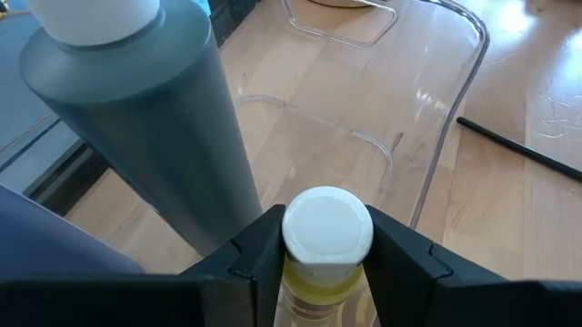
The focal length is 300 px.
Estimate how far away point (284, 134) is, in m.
0.23
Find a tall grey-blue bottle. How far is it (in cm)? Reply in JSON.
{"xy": [149, 118], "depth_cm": 7.2}
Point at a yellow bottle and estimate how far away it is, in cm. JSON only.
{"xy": [325, 241], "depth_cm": 8.1}
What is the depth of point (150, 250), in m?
0.19
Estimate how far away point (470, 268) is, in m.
0.06
